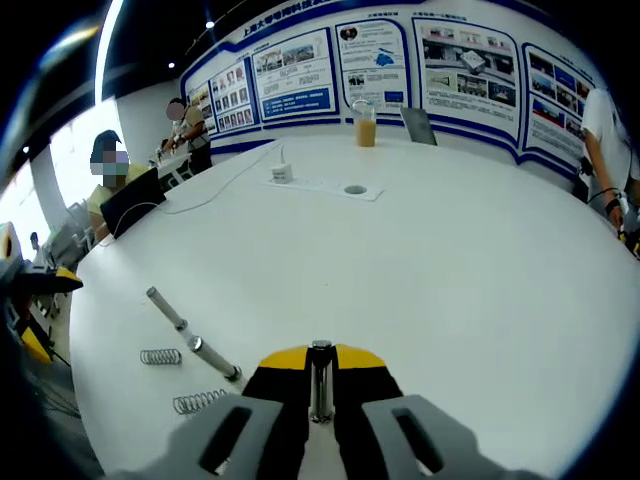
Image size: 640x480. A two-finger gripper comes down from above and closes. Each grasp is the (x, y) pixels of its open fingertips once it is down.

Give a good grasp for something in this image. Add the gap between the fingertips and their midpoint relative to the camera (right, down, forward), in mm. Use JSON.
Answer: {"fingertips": [[203, 378], [229, 344]], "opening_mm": 35, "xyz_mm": [-78, 83, 122]}

